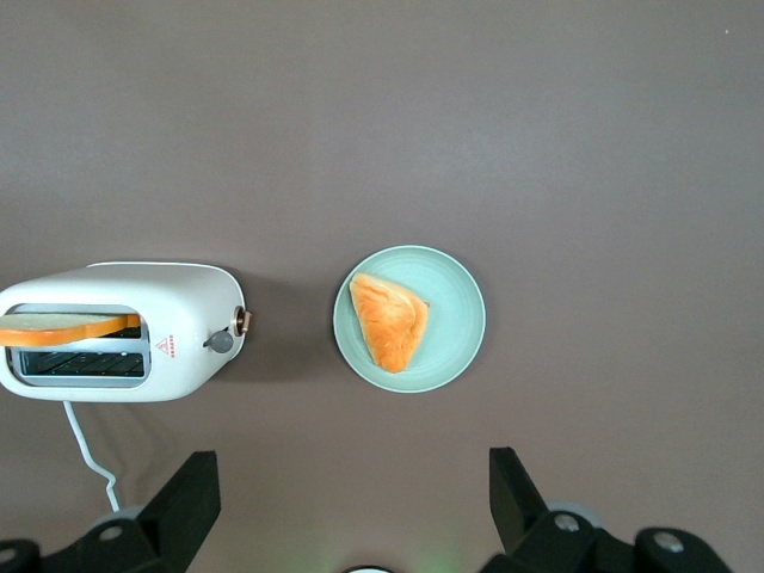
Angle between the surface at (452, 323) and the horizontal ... 4°
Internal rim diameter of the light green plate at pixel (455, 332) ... 17.7 cm
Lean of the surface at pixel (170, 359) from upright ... 88°
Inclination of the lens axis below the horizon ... 81°
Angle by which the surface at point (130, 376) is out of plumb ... 56°
